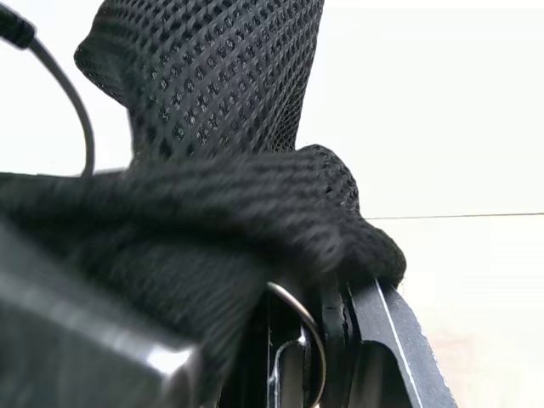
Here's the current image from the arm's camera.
**What is the distance between the metal cup at (297, 318) and point (302, 382), measured point to point?
Options: 1.2 cm | 2.3 cm**
1.2 cm

**Estimate depth: the metal cup at (297, 318).
Options: 6.4 cm | 3.9 cm**
6.4 cm

**Estimate the distance from the camera to point (313, 302).
Options: 3.3 cm | 13.0 cm | 25.9 cm | 6.6 cm**
6.6 cm

